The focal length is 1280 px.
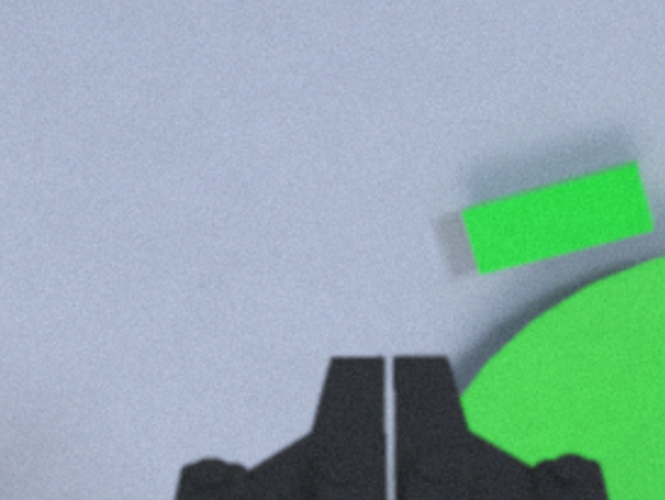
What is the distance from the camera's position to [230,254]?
404mm

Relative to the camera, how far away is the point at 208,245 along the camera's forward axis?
0.41 metres

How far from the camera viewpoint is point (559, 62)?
36.8cm

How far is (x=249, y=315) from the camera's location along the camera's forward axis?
40.6cm

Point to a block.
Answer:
[559, 218]

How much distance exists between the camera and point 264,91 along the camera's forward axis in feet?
1.28
